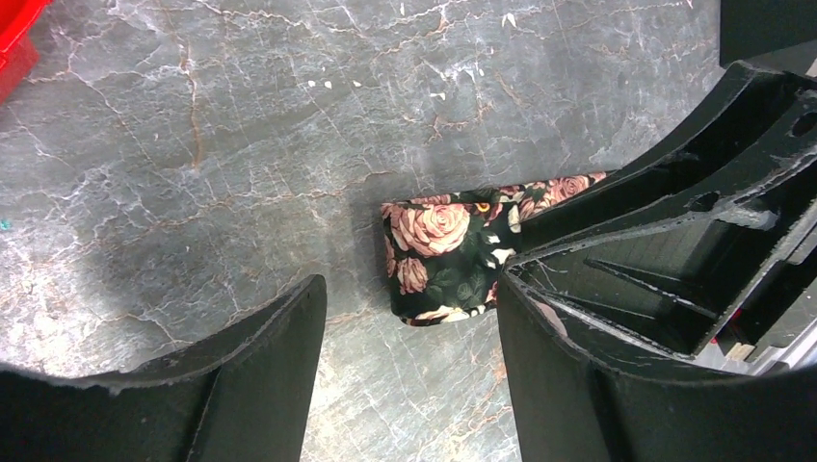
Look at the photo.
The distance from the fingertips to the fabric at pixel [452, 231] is 3 centimeters.
